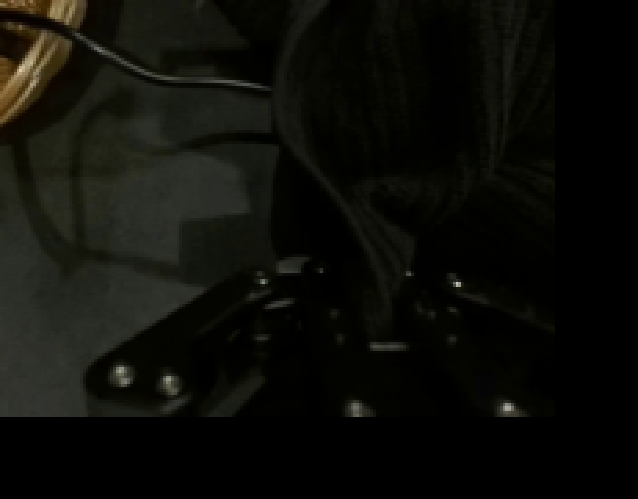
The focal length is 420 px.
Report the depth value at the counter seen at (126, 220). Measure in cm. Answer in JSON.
{"estimate_cm": 21.0}

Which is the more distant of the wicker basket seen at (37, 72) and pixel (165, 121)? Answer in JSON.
{"estimate": "pixel (165, 121)"}

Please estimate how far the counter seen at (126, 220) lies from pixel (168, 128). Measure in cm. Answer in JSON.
{"estimate_cm": 5.1}

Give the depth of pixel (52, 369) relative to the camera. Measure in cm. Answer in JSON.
{"estimate_cm": 21.3}

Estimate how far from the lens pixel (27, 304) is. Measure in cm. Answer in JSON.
{"estimate_cm": 21.8}

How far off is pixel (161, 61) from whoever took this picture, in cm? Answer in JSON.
{"estimate_cm": 21.0}

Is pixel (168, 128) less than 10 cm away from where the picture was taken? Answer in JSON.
{"estimate": false}

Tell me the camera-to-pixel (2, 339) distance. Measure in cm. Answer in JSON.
{"estimate_cm": 22.0}

